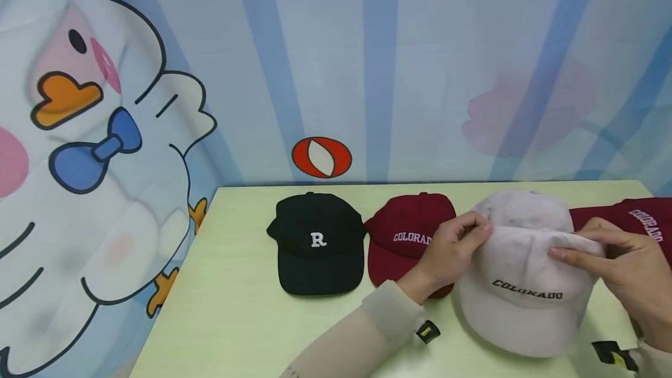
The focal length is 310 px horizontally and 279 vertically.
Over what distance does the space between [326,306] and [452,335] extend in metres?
0.213

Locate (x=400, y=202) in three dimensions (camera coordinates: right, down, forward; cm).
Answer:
(13.1, 2.9, 62.4)

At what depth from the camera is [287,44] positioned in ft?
1.691

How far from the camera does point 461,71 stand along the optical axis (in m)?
0.540

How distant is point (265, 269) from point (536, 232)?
464 millimetres

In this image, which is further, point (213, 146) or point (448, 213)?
point (213, 146)

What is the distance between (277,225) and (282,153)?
19.2 centimetres

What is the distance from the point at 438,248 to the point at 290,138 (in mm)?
419

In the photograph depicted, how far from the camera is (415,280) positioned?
40.9 cm

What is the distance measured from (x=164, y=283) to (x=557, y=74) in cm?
82.4

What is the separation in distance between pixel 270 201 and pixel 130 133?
1.190 feet

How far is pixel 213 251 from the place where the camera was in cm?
64.1

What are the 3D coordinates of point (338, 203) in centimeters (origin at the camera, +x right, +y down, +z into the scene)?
(0.4, 3.4, 63.1)

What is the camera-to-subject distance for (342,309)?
541mm

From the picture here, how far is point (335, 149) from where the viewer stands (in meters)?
0.698

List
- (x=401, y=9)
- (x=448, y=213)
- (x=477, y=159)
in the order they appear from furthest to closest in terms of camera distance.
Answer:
(x=477, y=159)
(x=448, y=213)
(x=401, y=9)

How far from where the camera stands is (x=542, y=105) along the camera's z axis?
0.575 meters

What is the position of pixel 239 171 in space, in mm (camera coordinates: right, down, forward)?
(-241, -48, 759)

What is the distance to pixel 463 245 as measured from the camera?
1.295 ft

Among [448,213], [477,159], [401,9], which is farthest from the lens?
[477,159]

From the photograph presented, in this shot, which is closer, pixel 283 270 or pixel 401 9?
pixel 401 9

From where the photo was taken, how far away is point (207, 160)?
720mm
